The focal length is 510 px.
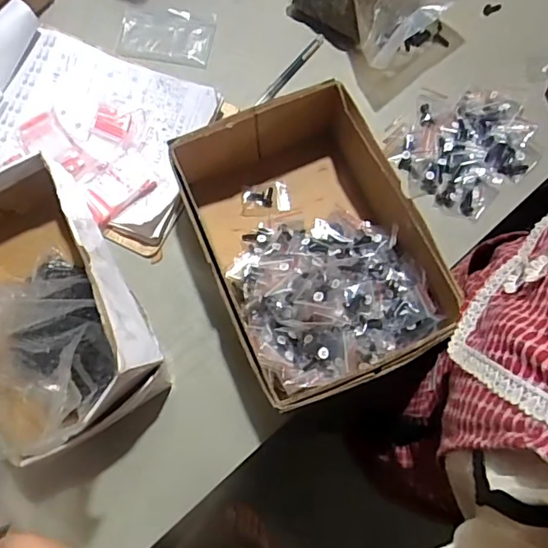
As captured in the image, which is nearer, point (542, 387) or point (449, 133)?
point (542, 387)

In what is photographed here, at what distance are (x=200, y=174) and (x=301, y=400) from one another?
293 mm

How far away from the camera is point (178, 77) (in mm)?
661

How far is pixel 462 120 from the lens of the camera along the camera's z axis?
0.64m

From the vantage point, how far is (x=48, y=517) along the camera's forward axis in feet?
1.78

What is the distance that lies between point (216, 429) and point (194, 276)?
0.18m

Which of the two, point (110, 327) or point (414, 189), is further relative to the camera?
point (414, 189)

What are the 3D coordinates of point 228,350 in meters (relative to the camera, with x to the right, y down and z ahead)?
(-0.053, 0.089, 0.588)

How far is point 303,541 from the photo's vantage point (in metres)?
1.43

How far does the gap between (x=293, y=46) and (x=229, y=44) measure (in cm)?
8.8

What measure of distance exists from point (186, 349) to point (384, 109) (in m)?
0.40

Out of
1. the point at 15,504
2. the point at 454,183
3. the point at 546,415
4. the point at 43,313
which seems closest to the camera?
the point at 546,415

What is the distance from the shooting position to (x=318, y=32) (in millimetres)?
688

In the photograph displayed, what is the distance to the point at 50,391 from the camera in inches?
19.60

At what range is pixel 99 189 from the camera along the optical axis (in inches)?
24.20

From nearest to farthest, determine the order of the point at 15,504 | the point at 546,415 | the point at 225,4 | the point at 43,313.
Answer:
the point at 546,415
the point at 43,313
the point at 15,504
the point at 225,4

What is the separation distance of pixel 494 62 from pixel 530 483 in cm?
60.7

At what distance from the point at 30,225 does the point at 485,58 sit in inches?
23.92

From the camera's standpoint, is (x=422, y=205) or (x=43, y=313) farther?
(x=422, y=205)

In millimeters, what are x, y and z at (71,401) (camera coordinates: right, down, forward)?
(-192, 121, 484)

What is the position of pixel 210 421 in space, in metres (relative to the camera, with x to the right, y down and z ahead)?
(-0.071, 0.164, 0.568)

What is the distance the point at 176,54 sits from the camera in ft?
2.26

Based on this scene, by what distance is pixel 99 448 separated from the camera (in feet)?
1.84
